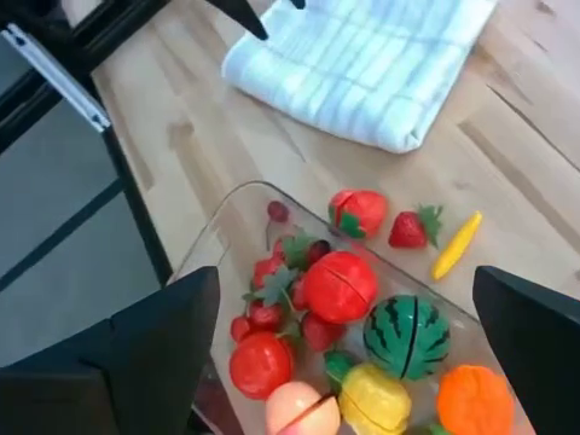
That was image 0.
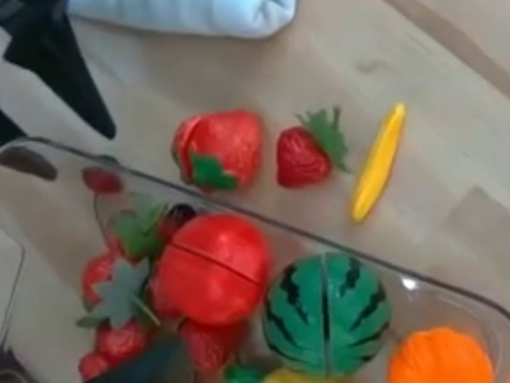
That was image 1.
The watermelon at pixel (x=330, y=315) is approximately 2 inches in width.
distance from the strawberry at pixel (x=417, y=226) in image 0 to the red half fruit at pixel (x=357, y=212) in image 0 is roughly 2 inches
